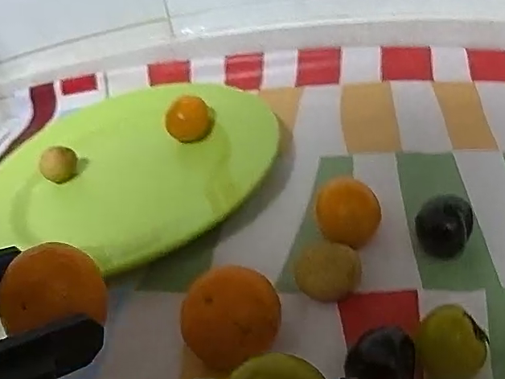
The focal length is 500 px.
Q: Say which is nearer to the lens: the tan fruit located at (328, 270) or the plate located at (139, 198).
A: tan fruit
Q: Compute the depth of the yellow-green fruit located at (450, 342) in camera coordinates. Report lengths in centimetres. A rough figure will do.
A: 17
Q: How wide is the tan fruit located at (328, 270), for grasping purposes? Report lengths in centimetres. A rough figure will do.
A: 3
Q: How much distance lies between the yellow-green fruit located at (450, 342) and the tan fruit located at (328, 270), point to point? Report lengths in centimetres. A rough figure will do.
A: 6
